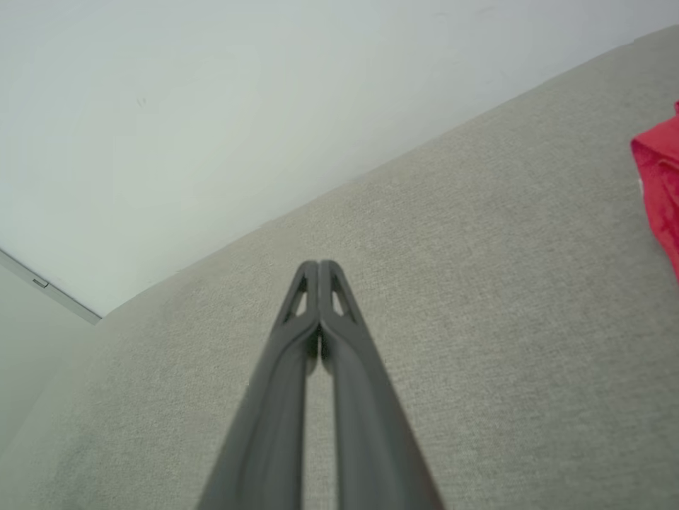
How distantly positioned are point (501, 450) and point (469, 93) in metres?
0.554

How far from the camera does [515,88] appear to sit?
1.861 ft

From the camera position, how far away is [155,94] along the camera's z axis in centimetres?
59.7

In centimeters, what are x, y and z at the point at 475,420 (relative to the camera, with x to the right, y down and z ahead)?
(7.2, 8.8, 18.9)

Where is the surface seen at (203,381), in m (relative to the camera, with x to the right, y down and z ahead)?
(-0.129, 0.120, 0.322)

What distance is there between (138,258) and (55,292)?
1.170 ft

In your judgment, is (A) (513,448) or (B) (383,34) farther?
(B) (383,34)

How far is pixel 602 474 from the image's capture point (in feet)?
0.502

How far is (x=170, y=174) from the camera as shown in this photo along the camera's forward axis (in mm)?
698

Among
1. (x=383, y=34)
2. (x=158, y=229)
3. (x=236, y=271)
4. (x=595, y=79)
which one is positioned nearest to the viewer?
(x=595, y=79)

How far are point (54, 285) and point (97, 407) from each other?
804 millimetres

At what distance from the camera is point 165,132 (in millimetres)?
642

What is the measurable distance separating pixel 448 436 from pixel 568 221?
0.161 metres

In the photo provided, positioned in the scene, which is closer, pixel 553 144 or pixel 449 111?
pixel 553 144

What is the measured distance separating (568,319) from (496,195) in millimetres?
126

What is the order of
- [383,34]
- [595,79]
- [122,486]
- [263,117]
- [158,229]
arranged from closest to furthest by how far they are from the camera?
[122,486], [595,79], [383,34], [263,117], [158,229]

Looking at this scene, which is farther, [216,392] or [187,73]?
[187,73]

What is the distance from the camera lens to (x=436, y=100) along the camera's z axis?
585 mm

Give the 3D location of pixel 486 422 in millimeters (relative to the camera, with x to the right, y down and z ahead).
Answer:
(77, 87, 187)

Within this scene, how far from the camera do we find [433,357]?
8.74 inches

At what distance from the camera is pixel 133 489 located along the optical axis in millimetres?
278

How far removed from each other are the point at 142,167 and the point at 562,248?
0.741 m

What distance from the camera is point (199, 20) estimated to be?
1.721 feet
